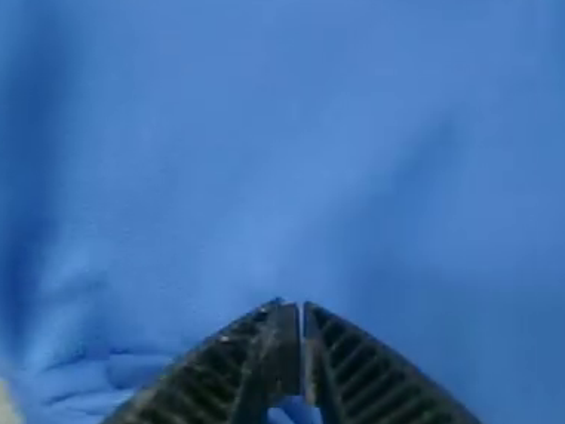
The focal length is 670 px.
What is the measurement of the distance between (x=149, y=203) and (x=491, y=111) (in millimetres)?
72

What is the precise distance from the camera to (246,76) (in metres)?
0.14

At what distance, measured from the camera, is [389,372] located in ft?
0.35

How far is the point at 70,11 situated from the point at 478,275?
9.5cm

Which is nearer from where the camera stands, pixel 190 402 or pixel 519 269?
pixel 190 402

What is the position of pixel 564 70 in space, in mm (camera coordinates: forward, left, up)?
(129, -55, 28)

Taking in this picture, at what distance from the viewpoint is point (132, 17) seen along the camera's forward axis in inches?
5.36

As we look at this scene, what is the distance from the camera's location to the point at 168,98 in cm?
13.7

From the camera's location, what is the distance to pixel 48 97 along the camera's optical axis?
0.452 feet

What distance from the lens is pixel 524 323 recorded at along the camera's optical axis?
0.13m

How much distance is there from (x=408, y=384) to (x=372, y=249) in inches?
1.50

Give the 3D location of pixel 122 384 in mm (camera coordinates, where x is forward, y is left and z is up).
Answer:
(143, 33, -36)

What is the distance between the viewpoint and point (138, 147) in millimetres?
139

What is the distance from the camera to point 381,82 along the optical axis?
13.4 centimetres

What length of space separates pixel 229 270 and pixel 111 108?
0.131ft

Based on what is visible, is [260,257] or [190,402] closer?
[190,402]

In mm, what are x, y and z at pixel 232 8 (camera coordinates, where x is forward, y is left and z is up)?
(136, 10, 40)

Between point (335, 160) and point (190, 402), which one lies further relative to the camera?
point (335, 160)

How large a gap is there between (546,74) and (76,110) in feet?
0.31

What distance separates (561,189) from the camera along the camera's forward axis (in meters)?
0.13

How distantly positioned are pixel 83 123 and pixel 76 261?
0.093 feet
